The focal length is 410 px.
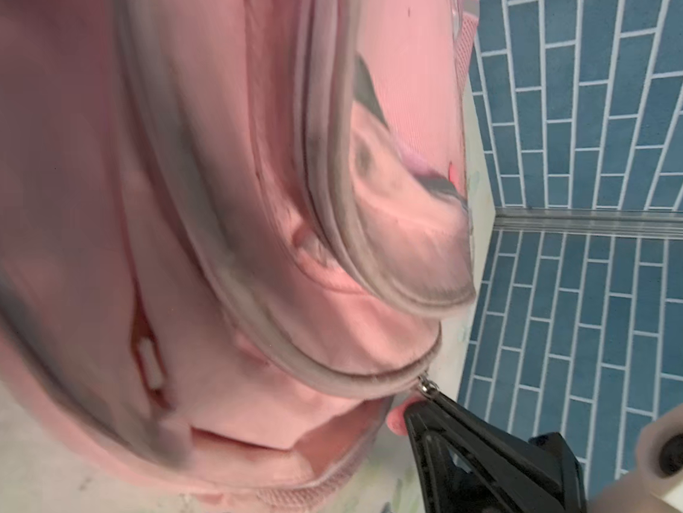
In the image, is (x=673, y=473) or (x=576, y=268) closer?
(x=673, y=473)

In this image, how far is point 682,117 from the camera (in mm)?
566

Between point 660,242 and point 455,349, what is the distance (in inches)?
17.21

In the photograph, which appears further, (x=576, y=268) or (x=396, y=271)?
(x=576, y=268)

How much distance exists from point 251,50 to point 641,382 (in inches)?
31.03

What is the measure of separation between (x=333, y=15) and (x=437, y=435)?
163 mm

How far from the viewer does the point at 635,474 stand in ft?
0.578

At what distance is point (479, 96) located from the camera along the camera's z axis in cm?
64.8

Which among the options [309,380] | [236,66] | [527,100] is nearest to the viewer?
[236,66]

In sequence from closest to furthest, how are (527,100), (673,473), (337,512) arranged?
(673,473), (337,512), (527,100)

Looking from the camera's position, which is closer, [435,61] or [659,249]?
[435,61]

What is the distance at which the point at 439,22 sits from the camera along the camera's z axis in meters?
0.192

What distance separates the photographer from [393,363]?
0.155 meters

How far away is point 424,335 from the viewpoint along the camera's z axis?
175 millimetres

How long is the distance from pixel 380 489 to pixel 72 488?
1.139 ft

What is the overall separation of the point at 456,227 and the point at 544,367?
648mm

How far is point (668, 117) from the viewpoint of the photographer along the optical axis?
0.572 metres

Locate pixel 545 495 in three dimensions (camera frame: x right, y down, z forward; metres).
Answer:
(0.095, 0.103, 0.175)

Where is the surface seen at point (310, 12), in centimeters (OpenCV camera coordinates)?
(-0.7, -5.1, 9.8)

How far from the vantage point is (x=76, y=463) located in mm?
160

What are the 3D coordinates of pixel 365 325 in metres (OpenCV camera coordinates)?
(0.008, 0.024, 0.142)

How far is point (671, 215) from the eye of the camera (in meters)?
0.721

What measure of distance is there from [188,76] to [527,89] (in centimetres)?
62.9
